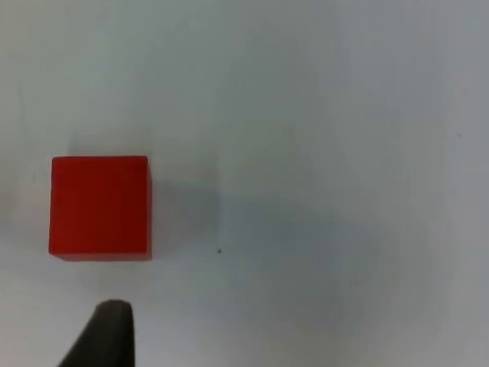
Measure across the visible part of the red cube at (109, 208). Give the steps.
True span ~ 4.9 cm
Edge pixels: (50, 208), (151, 208)
Span in pixels = 151 - 50 = 101 px
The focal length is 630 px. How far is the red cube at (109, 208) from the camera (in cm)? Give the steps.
Depth = focal length * true span / span in pixels = 630 * 4.9 / 101 = 30.6 cm
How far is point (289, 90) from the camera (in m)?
0.366
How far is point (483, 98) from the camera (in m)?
0.360
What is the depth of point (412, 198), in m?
0.349
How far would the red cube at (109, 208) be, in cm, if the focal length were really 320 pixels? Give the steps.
Depth = focal length * true span / span in pixels = 320 * 4.9 / 101 = 15.5 cm
